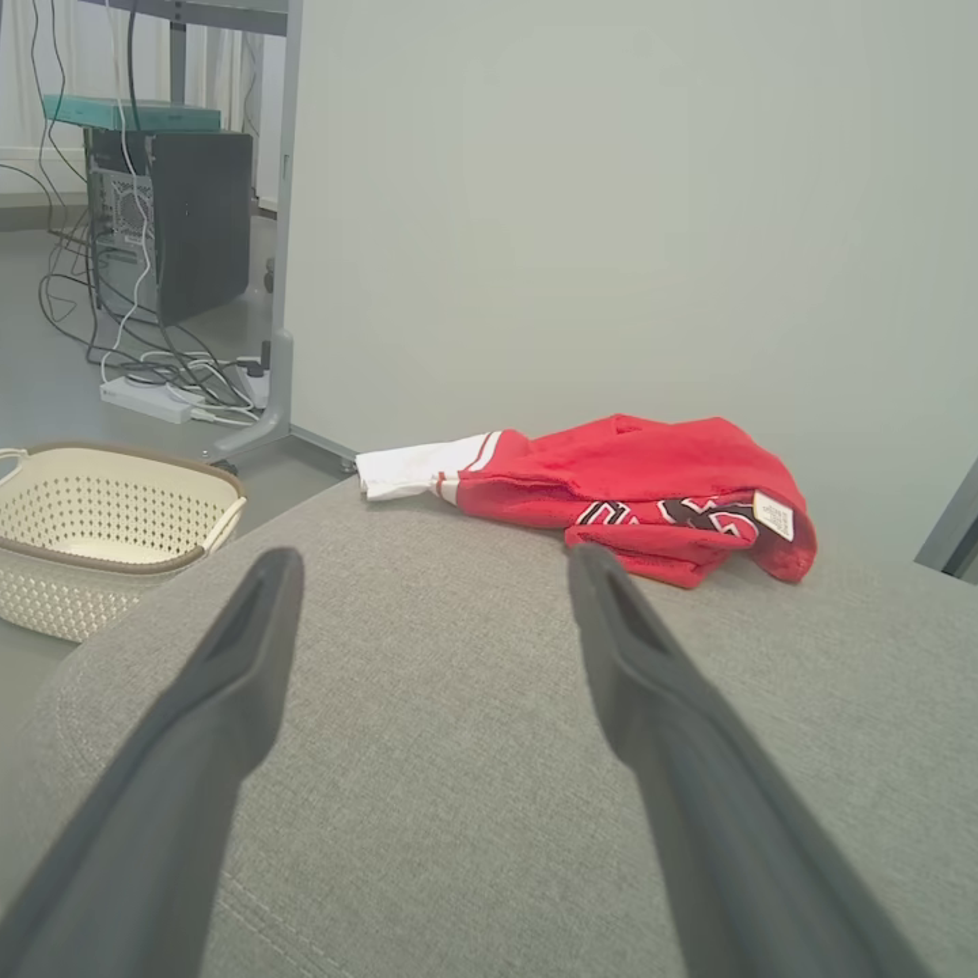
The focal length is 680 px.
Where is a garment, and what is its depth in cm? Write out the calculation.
Position in the image: (651, 496)
Endpoints: (363, 493), (807, 505)
Size in pixels = √((807 - 363)² + (505 - 493)²) = 444 px
Physical size ≈ 28.0 cm
Depth = focal length × physical size / size in pixels = 680 × 28.0 / 444 = 42.9 cm
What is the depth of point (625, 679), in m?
0.080
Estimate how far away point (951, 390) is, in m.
0.685
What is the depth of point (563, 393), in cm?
91.7
